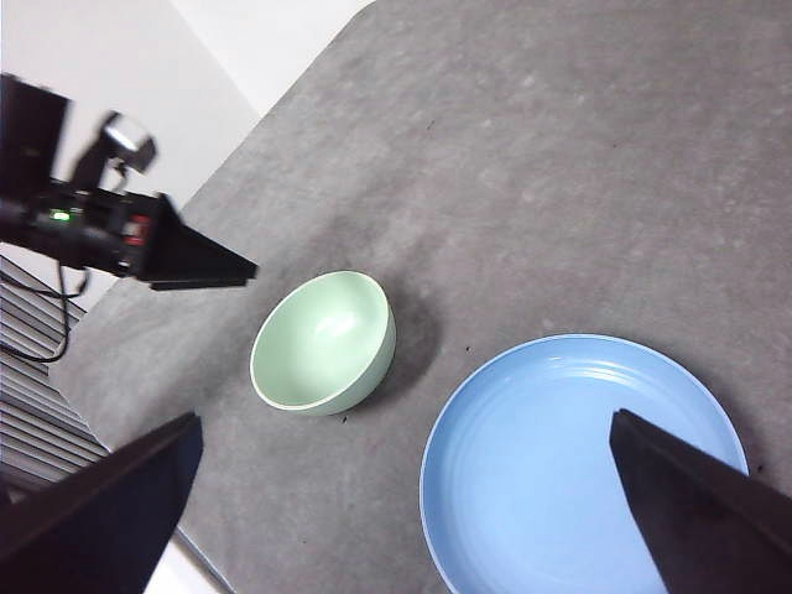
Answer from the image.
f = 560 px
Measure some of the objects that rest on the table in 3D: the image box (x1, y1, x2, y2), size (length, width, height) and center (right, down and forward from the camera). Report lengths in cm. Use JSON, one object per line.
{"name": "light green bowl", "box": [250, 271, 396, 415], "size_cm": [14.1, 13.5, 5.1], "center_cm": [-5.7, 4.3, 49.9]}

